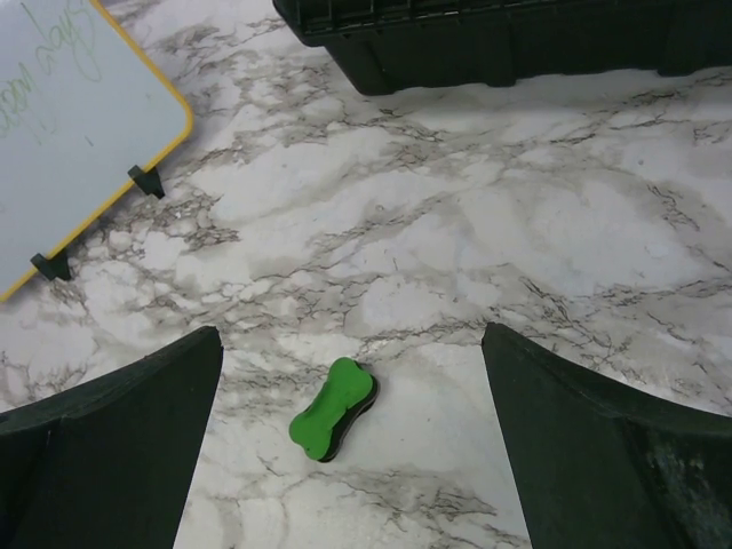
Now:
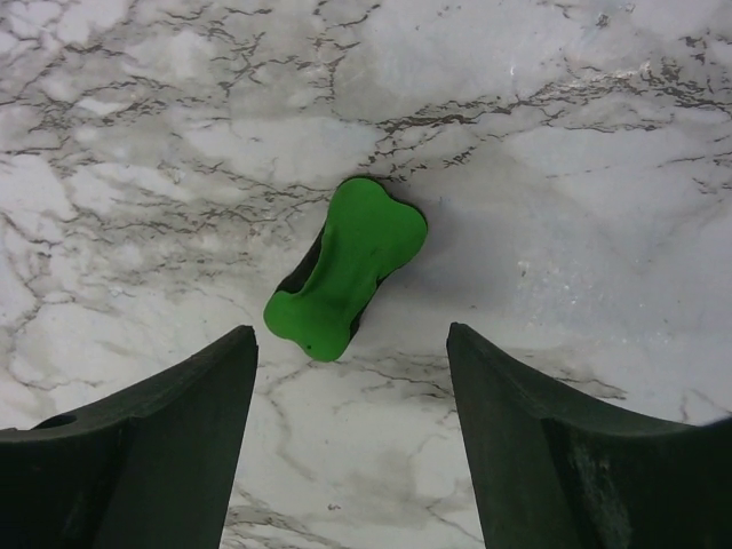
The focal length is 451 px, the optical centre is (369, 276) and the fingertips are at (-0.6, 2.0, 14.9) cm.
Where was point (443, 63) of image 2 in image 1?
[391, 314]
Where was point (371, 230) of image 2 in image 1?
[346, 381]
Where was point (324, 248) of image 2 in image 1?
[323, 389]
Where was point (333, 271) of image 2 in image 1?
[326, 402]
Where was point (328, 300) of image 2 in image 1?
[321, 417]
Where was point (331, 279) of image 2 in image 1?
[324, 406]
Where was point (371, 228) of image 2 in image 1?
[346, 380]
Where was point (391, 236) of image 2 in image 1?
[356, 385]
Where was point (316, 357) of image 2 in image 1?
[311, 457]
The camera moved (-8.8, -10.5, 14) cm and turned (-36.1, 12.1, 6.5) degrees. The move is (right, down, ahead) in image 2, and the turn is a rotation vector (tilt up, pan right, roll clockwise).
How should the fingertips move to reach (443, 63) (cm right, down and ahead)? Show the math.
In image 1: (391, 314)
Lens distortion: small
Corrected for the turn = (391, 314) rotated by (36.1, -12.1, -6.5) degrees = (273, 3)
Parallax in x = 273 - 443 = -170 px
Pixels from centre = 273 - 369 = -96 px
Depth = (focal length * move right - pixels from centre * move ahead) / parallax = (451 * (-8.8) - (-96) * 14) / (-170) = (-3968.8 - (-1344)) / (-170) = -2624.8 / (-170) = 15.4 cm
Right of the camera = (x - centre x) * depth / focal length = (443 - 369) * 15.4 / 451 = 2.5 cm
Down from the camera = (y - centre y) * depth / focal length = (63 - 276) * 15.4 / 451 = -7.3 cm
Offset = (right, down, depth) - fingertips = (2.5, -7.3, 15.4) - (-0.6, 2.0, 14.9) = (3.1, -9.3, 0.5) cm
Would closing now pinch that exact spot? no
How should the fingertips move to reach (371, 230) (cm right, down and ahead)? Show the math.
In image 1: (346, 381)
Lens distortion: small
Corrected for the turn = (346, 381) rotated by (36.1, -12.1, -6.5) degrees = (236, 91)
Parallax in y = 91 - 230 = -139 px
Pixels from centre = 91 - 276 = -185 px
Depth = (focal length * move down - pixels from centre * move ahead) / parallax = (451 * (-10.5) - (-185) * 14) / (-139) = (-4735.5 - (-2590)) / (-139) = -2145.5 / (-139) = 15.4 cm
Right of the camera = (x - centre x) * depth / focal length = (371 - 369) * 15.4 / 451 = 0.1 cm
Down from the camera = (y - centre y) * depth / focal length = (230 - 276) * 15.4 / 451 = -1.6 cm
Offset = (right, down, depth) - fingertips = (0.1, -1.6, 15.4) - (-0.6, 2.0, 14.9) = (0.7, -3.6, 0.5) cm
Would closing now pinch that exact spot? no
